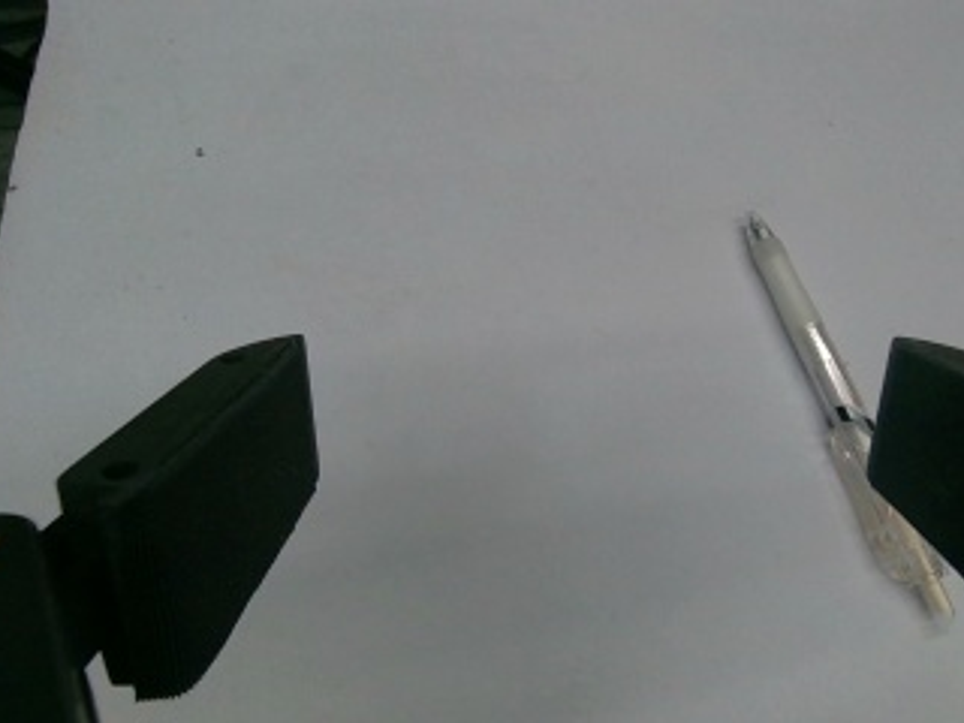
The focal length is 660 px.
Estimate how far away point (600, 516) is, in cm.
18.9
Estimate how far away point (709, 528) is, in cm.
19.2
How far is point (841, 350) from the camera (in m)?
0.231
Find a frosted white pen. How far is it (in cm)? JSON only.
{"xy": [908, 561], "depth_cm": 19.0}
